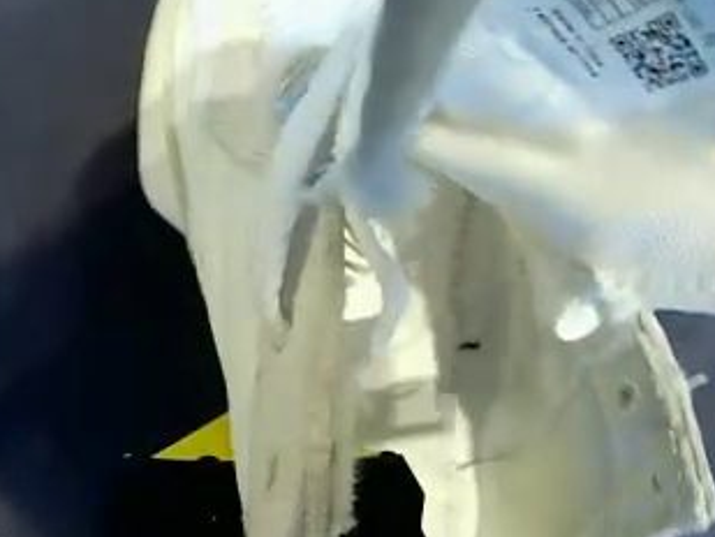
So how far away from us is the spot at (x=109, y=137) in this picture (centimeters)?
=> I'd estimate 13.3 centimeters.
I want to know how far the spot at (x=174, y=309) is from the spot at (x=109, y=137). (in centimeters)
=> approx 5.7 centimeters
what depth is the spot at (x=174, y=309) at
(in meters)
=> Its depth is about 0.140 meters.
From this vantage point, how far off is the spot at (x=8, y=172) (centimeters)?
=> I'd say 12.2 centimeters.
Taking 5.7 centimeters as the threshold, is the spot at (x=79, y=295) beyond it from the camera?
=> Yep.
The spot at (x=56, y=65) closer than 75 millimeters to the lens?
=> Nope.
